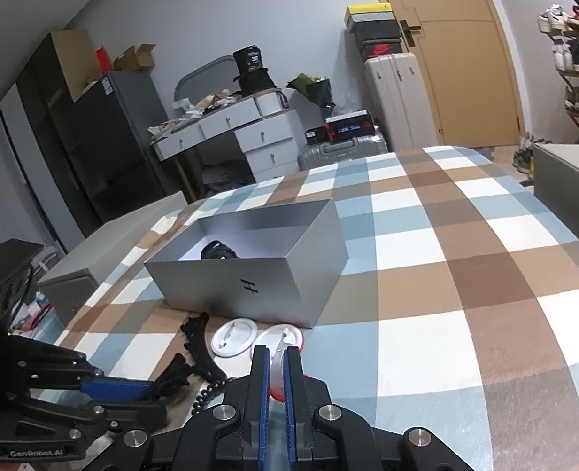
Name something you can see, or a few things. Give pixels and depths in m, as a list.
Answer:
- clip (199, 348): 0.216 m

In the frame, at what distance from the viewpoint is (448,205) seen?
0.31 meters

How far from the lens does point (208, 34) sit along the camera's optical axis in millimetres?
1793

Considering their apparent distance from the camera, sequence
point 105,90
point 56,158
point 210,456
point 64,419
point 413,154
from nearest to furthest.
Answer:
point 210,456
point 64,419
point 413,154
point 105,90
point 56,158

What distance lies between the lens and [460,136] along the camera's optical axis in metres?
1.84

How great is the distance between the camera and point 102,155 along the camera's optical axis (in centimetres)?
192.9

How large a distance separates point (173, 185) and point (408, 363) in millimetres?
2189

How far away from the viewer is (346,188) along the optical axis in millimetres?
468

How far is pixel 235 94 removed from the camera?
5.783 feet

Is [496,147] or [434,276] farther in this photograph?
[496,147]

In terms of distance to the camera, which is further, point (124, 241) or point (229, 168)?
point (229, 168)

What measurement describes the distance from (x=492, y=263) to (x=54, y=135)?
10.156 feet

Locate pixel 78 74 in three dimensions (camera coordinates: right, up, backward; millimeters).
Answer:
(-1761, 1499, -1729)

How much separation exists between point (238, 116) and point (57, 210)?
2.29m

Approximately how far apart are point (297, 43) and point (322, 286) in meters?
2.10

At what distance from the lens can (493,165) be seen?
0.38 m

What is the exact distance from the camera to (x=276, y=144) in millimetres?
1720

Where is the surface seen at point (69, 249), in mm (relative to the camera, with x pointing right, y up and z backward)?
(-2471, -56, -2594)
